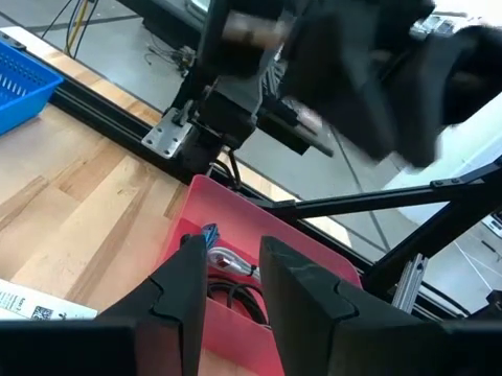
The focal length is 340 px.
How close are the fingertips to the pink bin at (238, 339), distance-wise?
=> 24.2cm
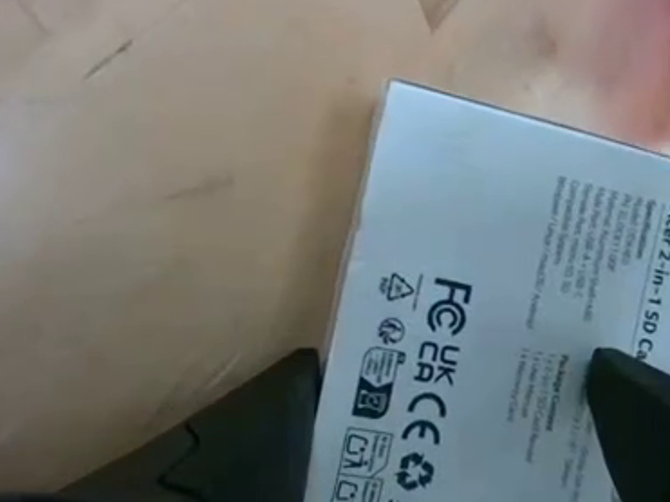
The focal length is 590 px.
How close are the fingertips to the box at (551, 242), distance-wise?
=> 2.9cm
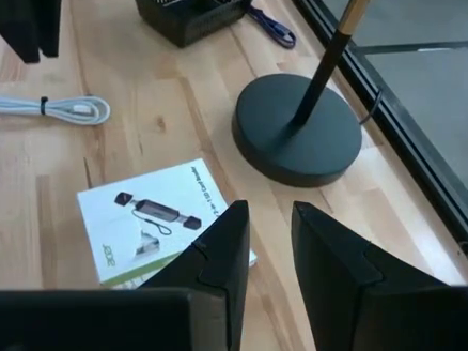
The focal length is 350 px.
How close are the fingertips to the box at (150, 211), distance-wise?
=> 20.6cm
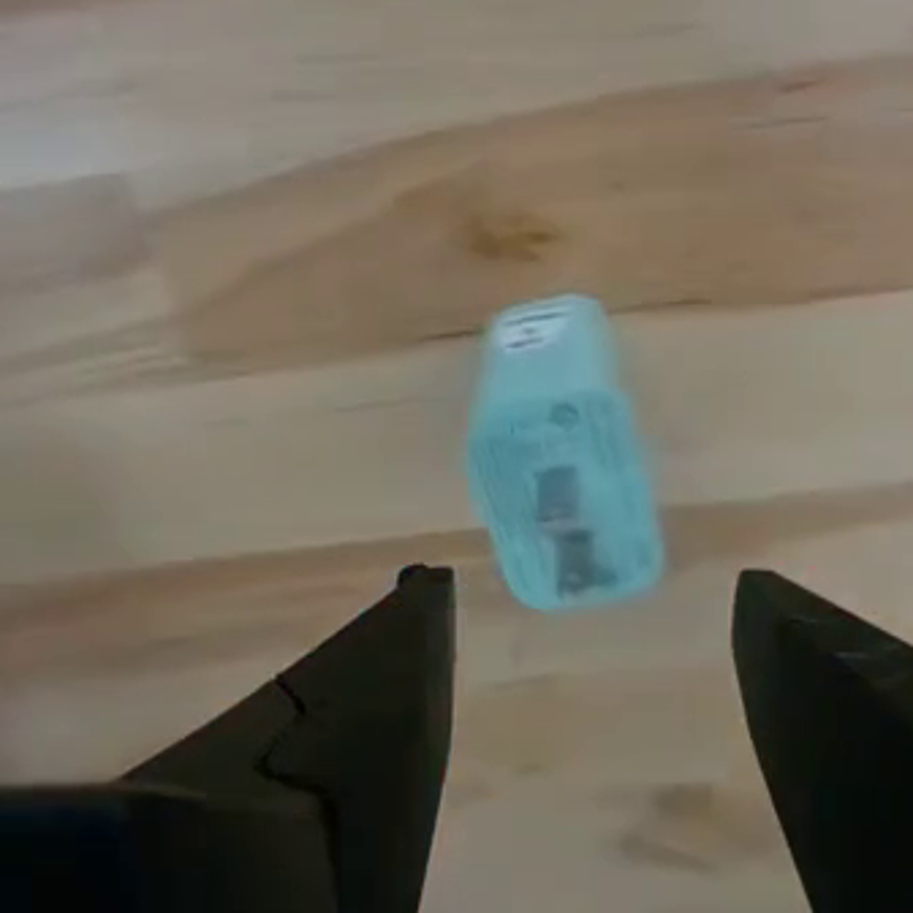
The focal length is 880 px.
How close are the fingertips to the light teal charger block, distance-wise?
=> 4.2cm
